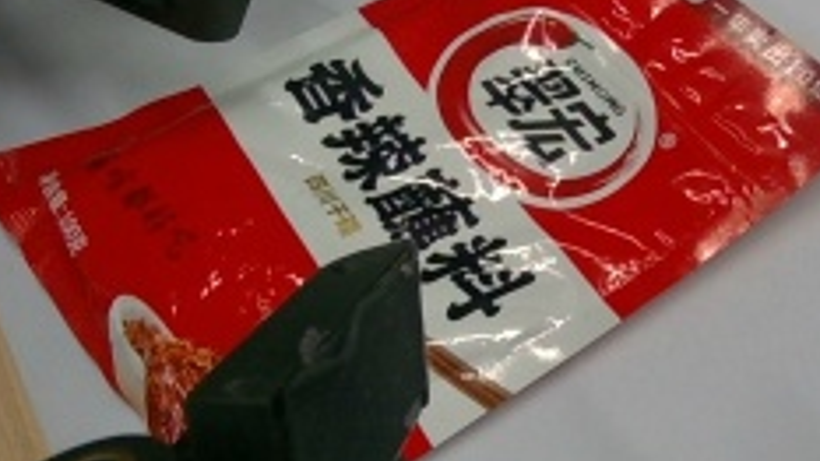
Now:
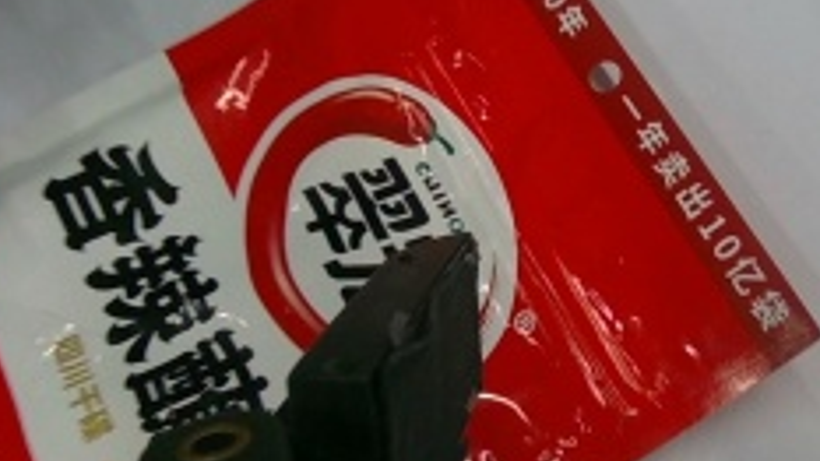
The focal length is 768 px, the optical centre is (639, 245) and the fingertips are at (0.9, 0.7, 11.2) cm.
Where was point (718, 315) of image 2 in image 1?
[808, 113]
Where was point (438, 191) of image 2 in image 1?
[584, 74]
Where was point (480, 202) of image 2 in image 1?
[618, 75]
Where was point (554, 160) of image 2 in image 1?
[669, 43]
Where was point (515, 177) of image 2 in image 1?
[643, 57]
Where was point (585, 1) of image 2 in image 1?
out of view
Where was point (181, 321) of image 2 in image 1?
[399, 165]
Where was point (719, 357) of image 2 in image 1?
[813, 136]
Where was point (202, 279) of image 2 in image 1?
[412, 138]
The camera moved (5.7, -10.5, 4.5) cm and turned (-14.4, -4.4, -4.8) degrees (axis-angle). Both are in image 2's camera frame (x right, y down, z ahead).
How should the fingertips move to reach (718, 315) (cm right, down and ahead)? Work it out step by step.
In image 1: (808, 113)
Lens distortion: small
Corrected for the turn = (808, 113) rotated by (14.4, 4.4, 4.8) degrees = (908, -85)
Shift in y = -85 - 315 = -400 px
Pixels from centre = -85 - 245 = -330 px
Depth = (focal length * move down - pixels from centre * move ahead) / shift = (768 * (-10.5) - (-330) * 4.5) / (-400) = (-8064 - (-1485)) / (-400) = -6579 / (-400) = 16.4 cm
Right of the camera = (x - centre x) * depth / focal length = (718 - 639) * 16.4 / 768 = 1.7 cm
Down from the camera = (y - centre y) * depth / focal length = (315 - 245) * 16.4 / 768 = 1.5 cm
Offset = (right, down, depth) - fingertips = (1.7, 1.5, 16.4) - (0.9, 0.7, 11.2) = (0.8, 0.8, 5.2) cm
Between the fingers? no
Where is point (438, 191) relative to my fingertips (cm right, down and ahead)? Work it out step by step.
In image 1: (584, 74)
Lens distortion: small
Corrected for the turn = (584, 74) rotated by (14.4, 4.4, 4.8) degrees = (665, -147)
Shift in y = -147 - 191 = -338 px
Pixels from centre = -147 - 245 = -392 px
Depth = (focal length * move down - pixels from centre * move ahead) / shift = (768 * (-10.5) - (-392) * 4.5) / (-338) = (-8064 - (-1764)) / (-338) = -6300 / (-338) = 18.6 cm
Right of the camera = (x - centre x) * depth / focal length = (438 - 639) * 18.6 / 768 = -4.9 cm
Down from the camera = (y - centre y) * depth / focal length = (191 - 245) * 18.6 / 768 = -1.3 cm
Offset = (right, down, depth) - fingertips = (-4.9, -1.3, 18.6) - (0.9, 0.7, 11.2) = (-5.8, -2.0, 7.4) cm
Between the fingers? no
